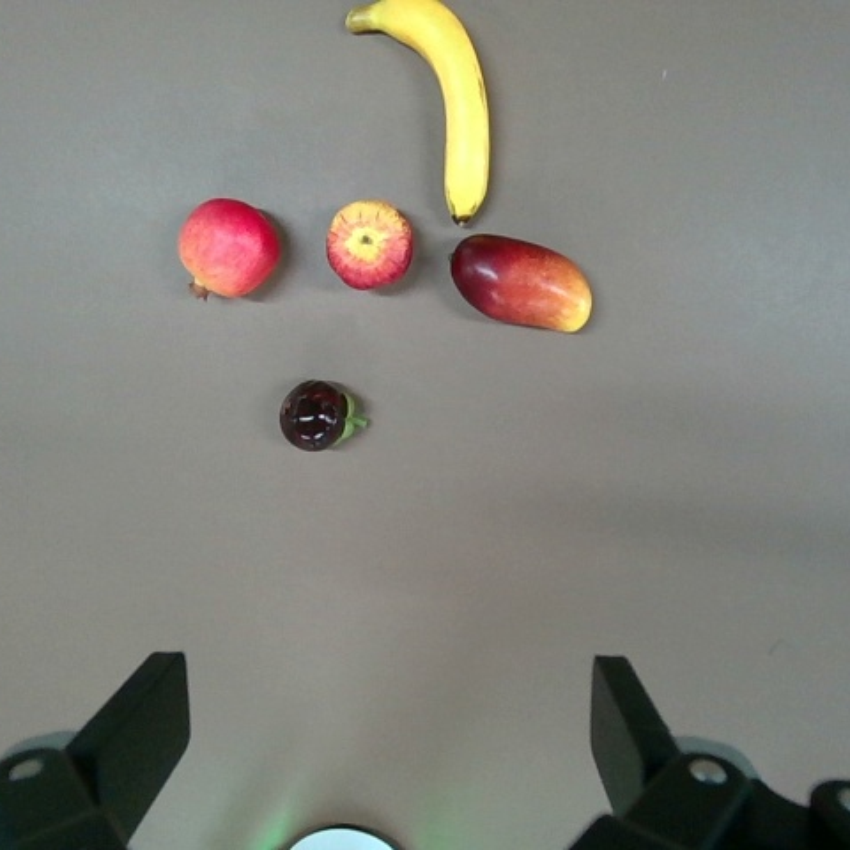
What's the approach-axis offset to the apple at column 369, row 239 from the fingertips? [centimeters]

39.2

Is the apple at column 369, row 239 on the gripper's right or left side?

left

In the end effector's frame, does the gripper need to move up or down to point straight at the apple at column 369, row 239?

up

